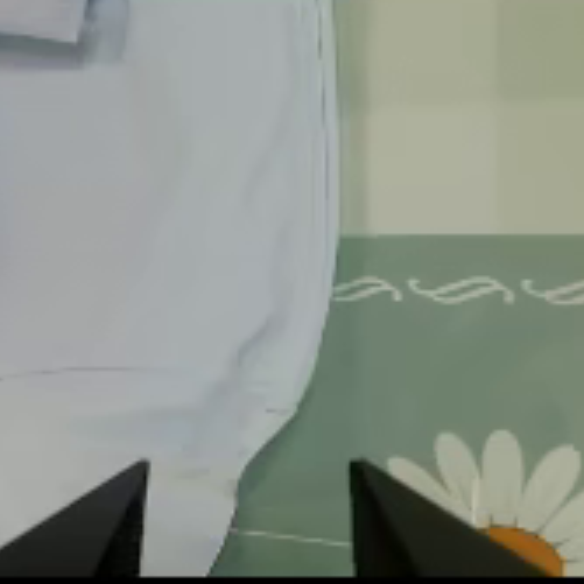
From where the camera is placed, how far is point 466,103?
0.25m

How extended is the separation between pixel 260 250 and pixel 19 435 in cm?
15.7

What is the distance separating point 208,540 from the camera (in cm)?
36.3

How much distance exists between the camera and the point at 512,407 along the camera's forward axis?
287mm

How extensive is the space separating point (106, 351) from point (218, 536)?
101 millimetres

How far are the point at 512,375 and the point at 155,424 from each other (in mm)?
151

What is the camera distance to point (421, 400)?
296mm

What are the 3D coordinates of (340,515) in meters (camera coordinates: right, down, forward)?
(0.020, 0.093, 0.331)

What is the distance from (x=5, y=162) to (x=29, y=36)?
50mm

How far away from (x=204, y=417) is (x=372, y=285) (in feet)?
0.32

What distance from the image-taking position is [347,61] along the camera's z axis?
0.25 m

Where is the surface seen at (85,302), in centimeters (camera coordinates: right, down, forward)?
(-8.4, 0.4, 32.3)

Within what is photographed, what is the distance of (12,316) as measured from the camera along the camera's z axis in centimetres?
33.8

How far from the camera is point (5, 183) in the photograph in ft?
1.01

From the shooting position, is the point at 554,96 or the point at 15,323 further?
the point at 15,323

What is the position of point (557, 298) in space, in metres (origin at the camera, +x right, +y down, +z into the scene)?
(0.086, 0.002, 0.266)

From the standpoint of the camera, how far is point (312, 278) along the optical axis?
0.944ft

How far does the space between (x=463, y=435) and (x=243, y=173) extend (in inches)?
4.91

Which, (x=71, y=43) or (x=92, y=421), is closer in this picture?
(x=71, y=43)

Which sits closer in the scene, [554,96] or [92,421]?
[554,96]

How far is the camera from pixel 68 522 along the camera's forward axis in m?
0.15
